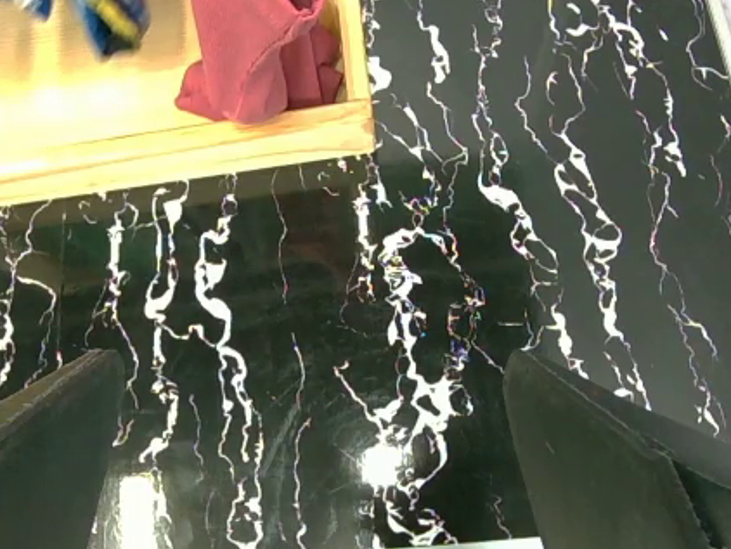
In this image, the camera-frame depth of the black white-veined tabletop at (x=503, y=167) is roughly 0.506 meters.
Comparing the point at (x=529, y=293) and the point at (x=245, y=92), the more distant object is the point at (x=529, y=293).
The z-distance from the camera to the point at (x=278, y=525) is 0.445 meters.
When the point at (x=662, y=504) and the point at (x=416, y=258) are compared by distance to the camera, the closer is the point at (x=662, y=504).
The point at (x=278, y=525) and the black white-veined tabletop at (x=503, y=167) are 0.298 meters apart.
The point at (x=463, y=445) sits 0.452 meters from the camera.
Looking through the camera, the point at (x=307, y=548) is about 0.439 meters away.
